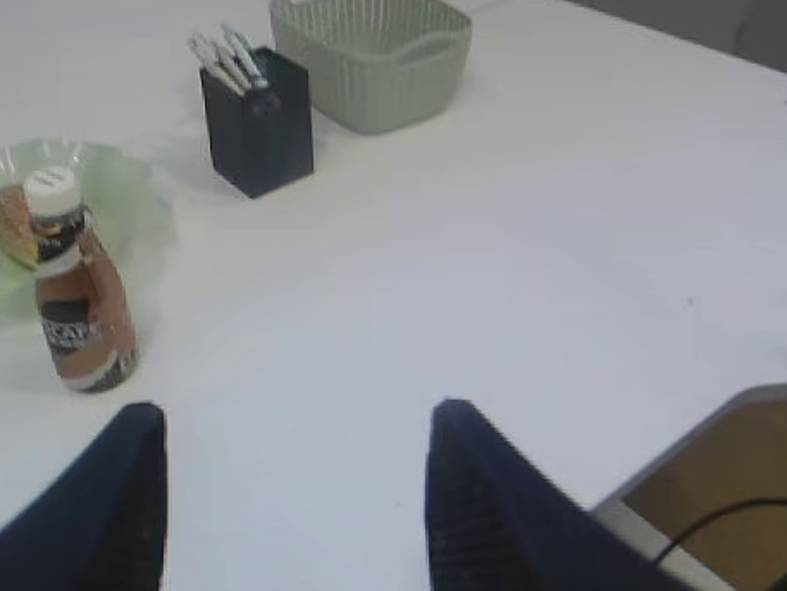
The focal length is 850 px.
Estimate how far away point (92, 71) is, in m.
1.004
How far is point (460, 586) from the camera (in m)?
0.102
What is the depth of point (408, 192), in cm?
76.1
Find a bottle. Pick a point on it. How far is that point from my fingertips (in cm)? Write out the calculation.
Where the fingertips would meet: pixel (298, 462), depth ≈ 12.0 cm
Bottle: pixel (80, 288), depth ≈ 53.6 cm
Ahead = object depth - fingertip depth = 53.6 - 12.0 = 41.6 cm
Right of the fingertips ≈ -13.0 cm
Down from the fingertips ≈ -0.1 cm
Distance = √(ahead² + right² + down²) = √(41.6² + (-13.0)² + (-0.1)²) = 43.6 cm
